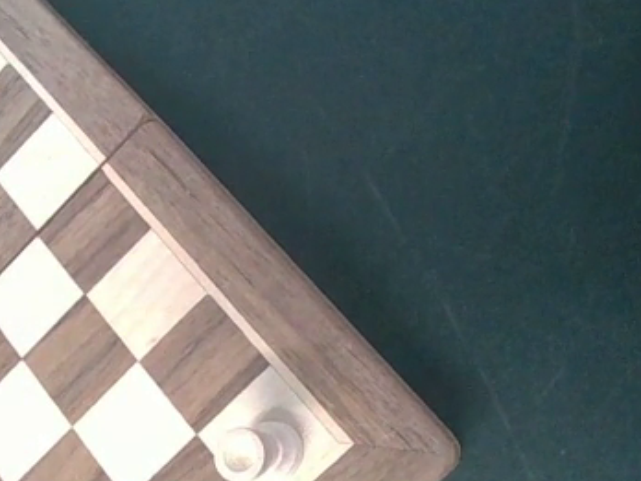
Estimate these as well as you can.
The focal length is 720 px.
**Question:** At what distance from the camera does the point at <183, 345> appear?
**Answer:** 0.215 m

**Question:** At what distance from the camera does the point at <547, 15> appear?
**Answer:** 0.241 m

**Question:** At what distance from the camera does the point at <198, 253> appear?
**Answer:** 0.221 m

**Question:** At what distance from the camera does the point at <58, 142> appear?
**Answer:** 0.243 m

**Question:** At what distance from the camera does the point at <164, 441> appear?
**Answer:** 0.209 m

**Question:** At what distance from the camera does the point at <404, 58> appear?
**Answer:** 0.249 m

